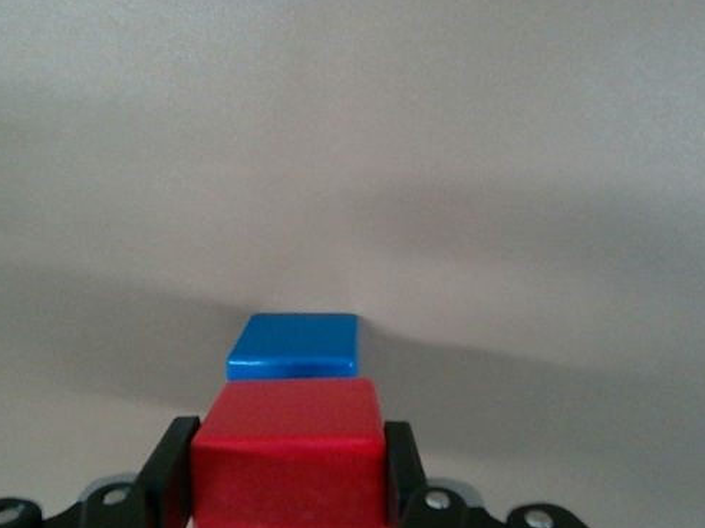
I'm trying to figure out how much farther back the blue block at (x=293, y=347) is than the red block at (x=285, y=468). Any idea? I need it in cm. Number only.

8.2

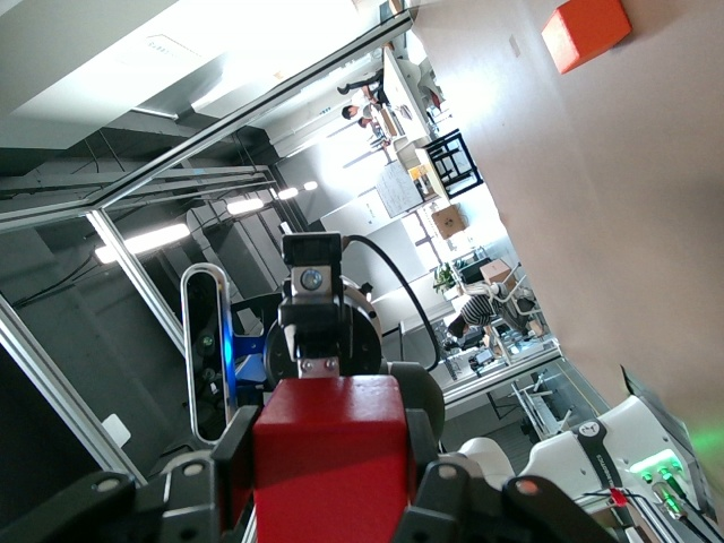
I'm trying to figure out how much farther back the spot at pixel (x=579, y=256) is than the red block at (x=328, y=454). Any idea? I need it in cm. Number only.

66.1

